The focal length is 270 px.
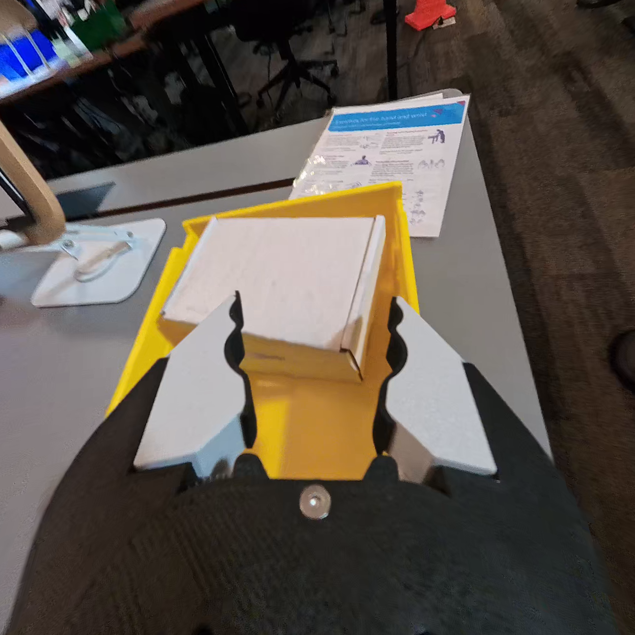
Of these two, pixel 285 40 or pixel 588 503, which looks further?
pixel 285 40

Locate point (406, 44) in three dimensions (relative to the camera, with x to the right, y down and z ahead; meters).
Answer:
(0.678, -2.088, 2.036)

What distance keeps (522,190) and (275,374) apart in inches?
56.17

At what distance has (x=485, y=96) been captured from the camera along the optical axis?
1504 mm

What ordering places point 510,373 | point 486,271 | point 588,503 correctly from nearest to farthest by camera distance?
point 510,373 < point 486,271 < point 588,503

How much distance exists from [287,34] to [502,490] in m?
2.420

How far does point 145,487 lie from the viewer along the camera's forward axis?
0.181 ft

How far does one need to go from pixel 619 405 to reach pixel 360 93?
2.208 m

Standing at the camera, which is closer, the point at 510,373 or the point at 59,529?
the point at 59,529

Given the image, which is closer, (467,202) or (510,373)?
(510,373)

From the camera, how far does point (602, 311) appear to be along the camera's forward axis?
86.9 cm

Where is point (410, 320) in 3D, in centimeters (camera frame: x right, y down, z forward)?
(3.8, 0.1, 10.8)

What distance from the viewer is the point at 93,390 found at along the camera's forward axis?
0.332m

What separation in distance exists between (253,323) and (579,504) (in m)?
1.002

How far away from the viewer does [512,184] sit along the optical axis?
118.5 cm

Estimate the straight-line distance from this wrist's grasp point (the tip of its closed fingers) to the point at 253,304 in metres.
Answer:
0.057

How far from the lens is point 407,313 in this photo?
0.370 feet

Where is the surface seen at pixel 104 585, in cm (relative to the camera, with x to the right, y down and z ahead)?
(-3.2, 4.0, 4.0)

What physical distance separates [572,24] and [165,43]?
2.369m

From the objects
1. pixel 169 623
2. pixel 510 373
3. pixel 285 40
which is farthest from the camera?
pixel 285 40

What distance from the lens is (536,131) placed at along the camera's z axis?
128.8 cm

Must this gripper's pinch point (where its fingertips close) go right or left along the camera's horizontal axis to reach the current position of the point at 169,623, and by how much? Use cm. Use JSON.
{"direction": "left", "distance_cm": 2.1}

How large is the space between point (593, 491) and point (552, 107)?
169.0cm

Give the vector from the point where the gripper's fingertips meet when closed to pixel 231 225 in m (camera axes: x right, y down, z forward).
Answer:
(-0.075, -0.065, 0.078)

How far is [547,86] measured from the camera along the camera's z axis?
1.414 metres

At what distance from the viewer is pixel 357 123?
44.4cm

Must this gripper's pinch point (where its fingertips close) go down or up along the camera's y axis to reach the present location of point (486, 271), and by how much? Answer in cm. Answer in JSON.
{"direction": "up", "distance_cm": 3.3}
